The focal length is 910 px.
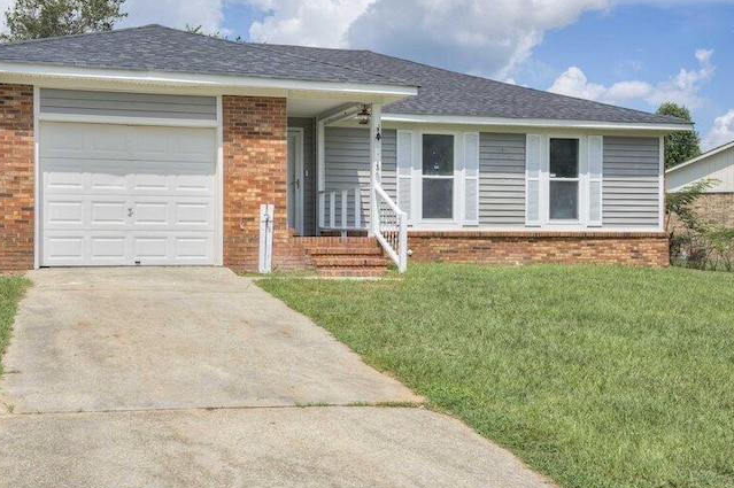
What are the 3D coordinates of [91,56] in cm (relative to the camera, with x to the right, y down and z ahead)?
(-382, -260, 1245)

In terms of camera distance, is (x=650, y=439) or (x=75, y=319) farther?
(x=75, y=319)

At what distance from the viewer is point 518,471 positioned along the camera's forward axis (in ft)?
16.1

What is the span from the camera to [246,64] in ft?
43.7

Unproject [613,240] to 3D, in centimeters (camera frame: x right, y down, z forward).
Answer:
(483, -7, 1838)

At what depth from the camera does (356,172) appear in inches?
675

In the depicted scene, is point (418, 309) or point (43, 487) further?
point (418, 309)

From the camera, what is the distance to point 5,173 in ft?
39.2

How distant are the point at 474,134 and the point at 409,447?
13.3 metres

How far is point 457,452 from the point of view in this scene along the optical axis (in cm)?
512

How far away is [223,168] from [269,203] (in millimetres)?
836

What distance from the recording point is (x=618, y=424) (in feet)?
18.6

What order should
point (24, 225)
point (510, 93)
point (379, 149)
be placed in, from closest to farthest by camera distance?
1. point (24, 225)
2. point (379, 149)
3. point (510, 93)

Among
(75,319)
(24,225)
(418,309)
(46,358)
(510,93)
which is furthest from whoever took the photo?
(510,93)

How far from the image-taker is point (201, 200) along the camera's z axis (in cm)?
1307

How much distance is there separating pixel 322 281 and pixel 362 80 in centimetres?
345

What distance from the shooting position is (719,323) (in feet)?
32.7

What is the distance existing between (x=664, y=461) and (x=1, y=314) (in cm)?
600

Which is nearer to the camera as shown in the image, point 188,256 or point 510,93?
point 188,256

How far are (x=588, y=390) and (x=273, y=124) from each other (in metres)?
7.85

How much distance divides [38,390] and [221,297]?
13.7ft

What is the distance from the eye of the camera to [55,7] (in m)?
42.2

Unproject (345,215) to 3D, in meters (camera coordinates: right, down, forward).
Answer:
(-0.38, -0.50, 15.85)
